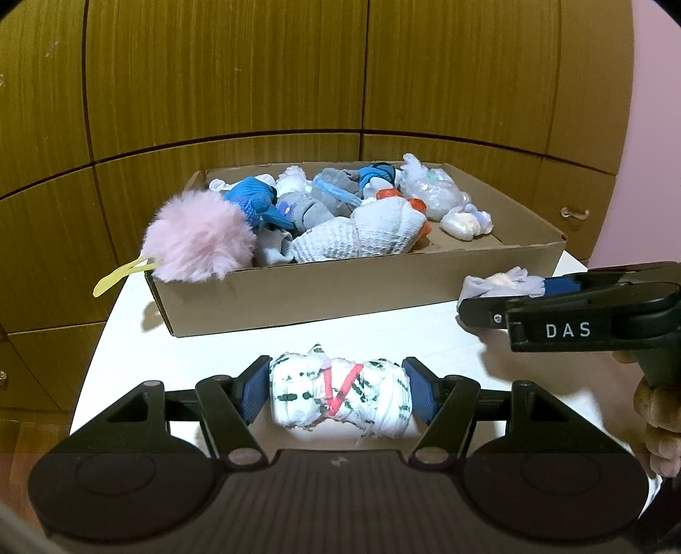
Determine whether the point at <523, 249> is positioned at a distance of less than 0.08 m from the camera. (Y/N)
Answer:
N.
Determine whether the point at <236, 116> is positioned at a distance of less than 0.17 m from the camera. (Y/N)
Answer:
N.
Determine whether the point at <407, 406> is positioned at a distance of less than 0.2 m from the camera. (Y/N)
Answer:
Y.
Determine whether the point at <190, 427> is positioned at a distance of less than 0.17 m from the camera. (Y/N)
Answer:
Y.
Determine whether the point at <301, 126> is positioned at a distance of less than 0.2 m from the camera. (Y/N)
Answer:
N.
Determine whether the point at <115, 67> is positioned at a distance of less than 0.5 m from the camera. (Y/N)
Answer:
Y.
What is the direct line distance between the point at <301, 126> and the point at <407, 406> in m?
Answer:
In the real scene, the point at <301, 126> and the point at <407, 406> are separated by 0.294 m, point to point.
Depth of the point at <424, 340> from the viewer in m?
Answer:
The camera depth at the point at <424, 340> is 0.179 m.
